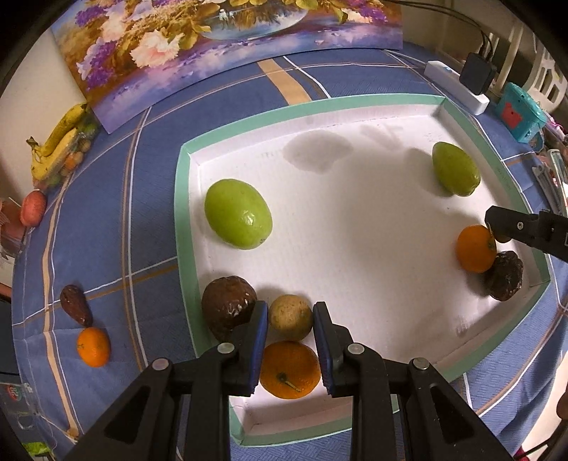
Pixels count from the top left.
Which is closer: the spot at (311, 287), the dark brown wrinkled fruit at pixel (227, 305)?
The dark brown wrinkled fruit at pixel (227, 305), I think.
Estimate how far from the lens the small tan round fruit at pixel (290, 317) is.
I'd say 10.9 centimetres.
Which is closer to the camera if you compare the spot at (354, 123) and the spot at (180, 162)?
The nearer one is the spot at (180, 162).
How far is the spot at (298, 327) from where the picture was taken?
10.9 centimetres or so.
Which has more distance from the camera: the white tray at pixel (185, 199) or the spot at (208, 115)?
Farther: the spot at (208, 115)
